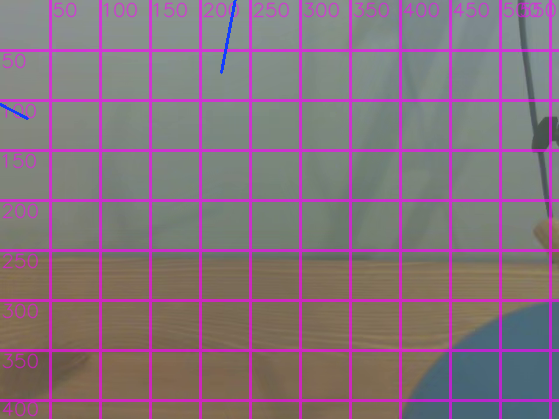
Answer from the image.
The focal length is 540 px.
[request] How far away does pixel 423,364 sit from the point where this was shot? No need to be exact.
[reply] 33cm.
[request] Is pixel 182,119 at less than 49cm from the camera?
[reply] No.
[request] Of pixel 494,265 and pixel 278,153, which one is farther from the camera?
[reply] Pixel 278,153.
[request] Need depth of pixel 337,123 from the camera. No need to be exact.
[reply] 68cm.
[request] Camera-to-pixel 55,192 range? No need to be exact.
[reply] 74cm.
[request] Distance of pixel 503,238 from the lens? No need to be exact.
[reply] 80cm.
